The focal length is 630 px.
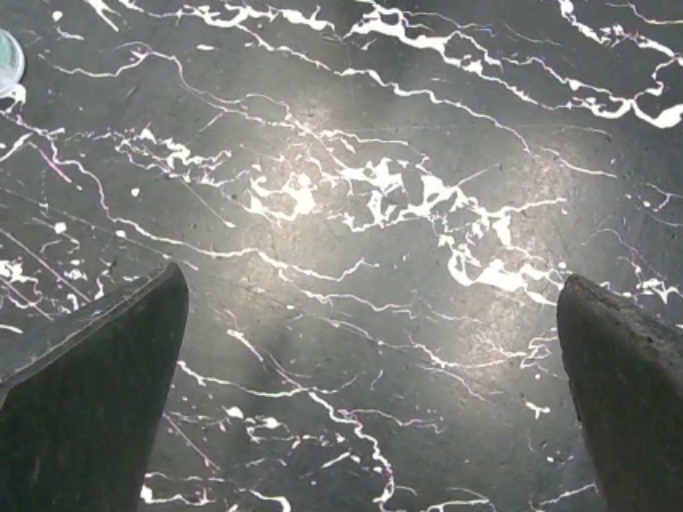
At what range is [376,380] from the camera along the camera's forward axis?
38.9cm

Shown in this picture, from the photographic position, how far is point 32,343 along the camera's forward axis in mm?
103

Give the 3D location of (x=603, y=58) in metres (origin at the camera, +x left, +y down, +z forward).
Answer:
(-0.180, -0.135, 0.412)

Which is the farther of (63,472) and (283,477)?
(283,477)

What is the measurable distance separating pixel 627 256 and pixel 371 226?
0.169 m

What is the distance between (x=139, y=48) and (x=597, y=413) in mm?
367

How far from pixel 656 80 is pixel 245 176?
0.286m

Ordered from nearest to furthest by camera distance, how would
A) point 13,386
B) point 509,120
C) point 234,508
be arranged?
point 13,386, point 234,508, point 509,120

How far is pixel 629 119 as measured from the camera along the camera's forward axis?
0.409 meters

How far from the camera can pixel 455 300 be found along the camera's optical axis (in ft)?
1.295

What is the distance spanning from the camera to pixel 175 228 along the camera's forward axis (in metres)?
0.391

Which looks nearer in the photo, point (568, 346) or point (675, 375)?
point (675, 375)

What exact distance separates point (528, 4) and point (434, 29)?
0.229 ft

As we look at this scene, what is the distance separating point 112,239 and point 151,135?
0.068m

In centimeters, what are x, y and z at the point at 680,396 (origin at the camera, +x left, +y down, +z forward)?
(-4.8, 2.0, 8.8)

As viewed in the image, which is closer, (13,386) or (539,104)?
(13,386)

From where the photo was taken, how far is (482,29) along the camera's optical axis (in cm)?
40.9

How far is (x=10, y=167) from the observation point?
389mm

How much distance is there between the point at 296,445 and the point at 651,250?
0.849 feet

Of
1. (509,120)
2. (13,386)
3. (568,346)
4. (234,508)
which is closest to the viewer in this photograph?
(13,386)

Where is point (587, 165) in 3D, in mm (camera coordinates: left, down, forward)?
(-164, -60, 405)

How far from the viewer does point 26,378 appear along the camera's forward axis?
8.9 centimetres

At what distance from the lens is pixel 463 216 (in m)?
0.399
